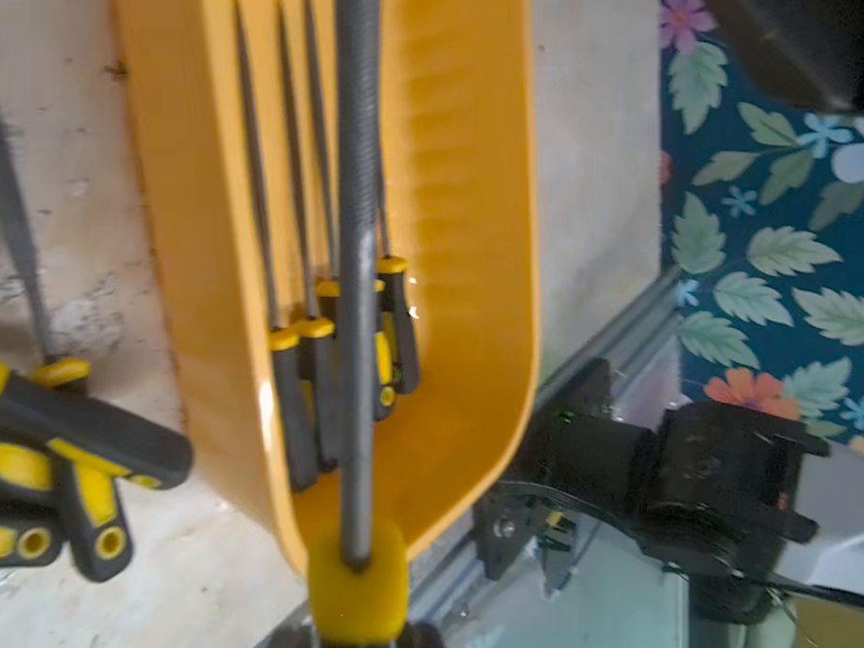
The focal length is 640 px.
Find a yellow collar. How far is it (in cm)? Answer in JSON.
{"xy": [357, 588], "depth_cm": 8.2}
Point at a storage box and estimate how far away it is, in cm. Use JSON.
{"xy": [466, 119], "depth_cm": 28.4}
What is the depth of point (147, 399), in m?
0.223
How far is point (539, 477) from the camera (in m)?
0.414
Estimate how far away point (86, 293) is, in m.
0.204
